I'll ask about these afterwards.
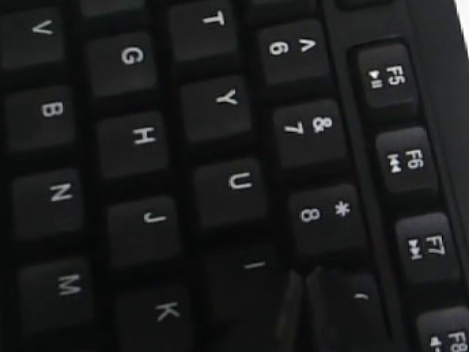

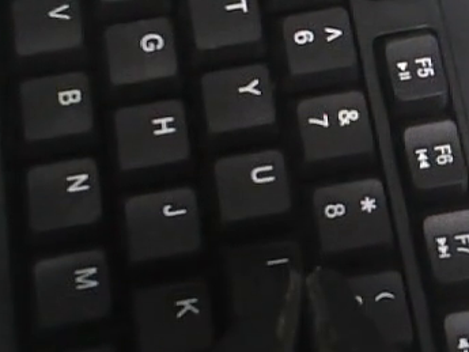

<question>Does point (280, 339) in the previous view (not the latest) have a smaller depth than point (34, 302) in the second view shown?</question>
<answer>Yes.</answer>
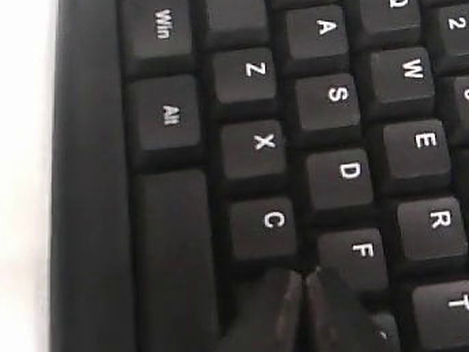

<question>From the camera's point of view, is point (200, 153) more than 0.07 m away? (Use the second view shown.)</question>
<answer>Yes.</answer>
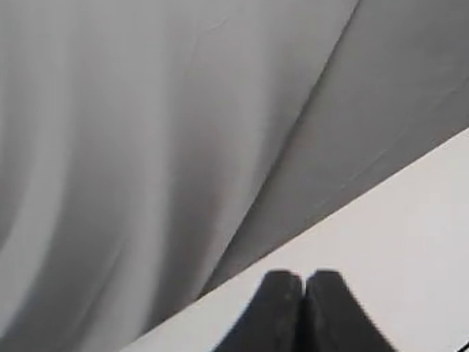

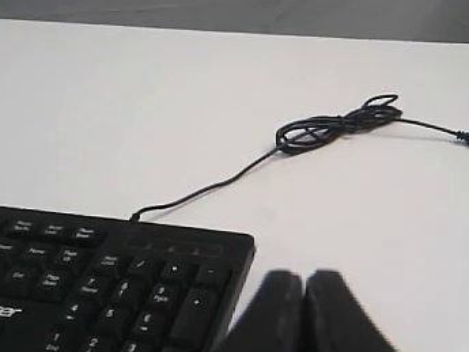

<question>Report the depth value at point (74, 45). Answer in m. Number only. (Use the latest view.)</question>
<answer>0.653</answer>
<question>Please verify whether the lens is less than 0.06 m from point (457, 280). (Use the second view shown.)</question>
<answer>No.</answer>
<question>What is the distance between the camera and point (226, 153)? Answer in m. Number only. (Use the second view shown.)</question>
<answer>0.141</answer>
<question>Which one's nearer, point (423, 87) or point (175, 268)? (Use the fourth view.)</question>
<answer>point (423, 87)</answer>
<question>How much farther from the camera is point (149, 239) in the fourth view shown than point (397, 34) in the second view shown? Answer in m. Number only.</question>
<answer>0.989</answer>
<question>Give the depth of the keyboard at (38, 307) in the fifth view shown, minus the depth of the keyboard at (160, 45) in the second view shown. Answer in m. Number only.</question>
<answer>0.172</answer>
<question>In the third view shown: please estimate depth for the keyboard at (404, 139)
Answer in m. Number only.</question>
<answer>0.155</answer>
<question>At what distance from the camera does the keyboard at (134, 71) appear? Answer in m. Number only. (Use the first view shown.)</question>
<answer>0.151</answer>
